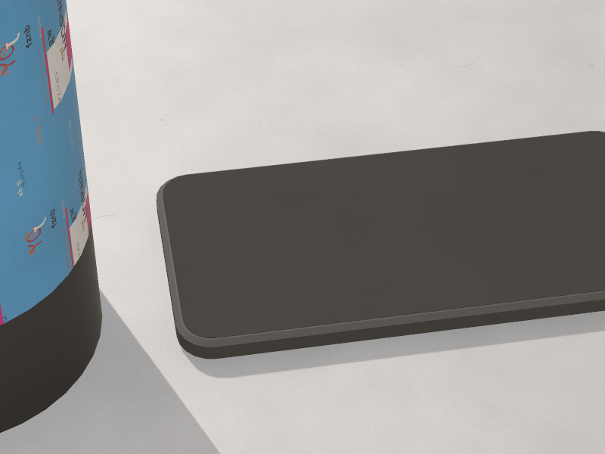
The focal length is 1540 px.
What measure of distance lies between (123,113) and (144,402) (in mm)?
127

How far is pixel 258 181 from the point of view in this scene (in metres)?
0.480

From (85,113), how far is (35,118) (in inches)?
6.05

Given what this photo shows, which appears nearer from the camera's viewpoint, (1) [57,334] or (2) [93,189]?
(1) [57,334]

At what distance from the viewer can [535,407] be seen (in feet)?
1.395

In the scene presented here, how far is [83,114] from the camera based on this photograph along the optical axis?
20.30 inches

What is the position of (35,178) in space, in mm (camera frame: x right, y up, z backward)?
(-65, 12, -373)

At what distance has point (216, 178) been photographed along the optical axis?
480mm

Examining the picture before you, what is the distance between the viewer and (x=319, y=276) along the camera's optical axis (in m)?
0.450

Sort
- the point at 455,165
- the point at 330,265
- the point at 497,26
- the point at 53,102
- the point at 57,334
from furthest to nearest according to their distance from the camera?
the point at 497,26
the point at 455,165
the point at 330,265
the point at 57,334
the point at 53,102

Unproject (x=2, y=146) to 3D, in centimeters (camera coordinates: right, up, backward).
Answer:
(-7.0, 1.9, -35.8)

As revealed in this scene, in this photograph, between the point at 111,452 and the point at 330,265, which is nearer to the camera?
the point at 111,452

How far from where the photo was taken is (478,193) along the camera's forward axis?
0.477m

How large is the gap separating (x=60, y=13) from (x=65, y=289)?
0.080 meters

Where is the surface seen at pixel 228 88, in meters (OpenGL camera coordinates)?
(-0.025, 0.047, -0.527)

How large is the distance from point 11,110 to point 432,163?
0.171 meters

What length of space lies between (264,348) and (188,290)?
29 mm

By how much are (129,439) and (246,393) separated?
35 millimetres

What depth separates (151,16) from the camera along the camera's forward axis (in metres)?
0.556

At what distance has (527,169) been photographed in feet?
1.591

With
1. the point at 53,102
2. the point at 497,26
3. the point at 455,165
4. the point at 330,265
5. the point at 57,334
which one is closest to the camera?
the point at 53,102

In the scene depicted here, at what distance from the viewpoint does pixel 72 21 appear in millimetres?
554
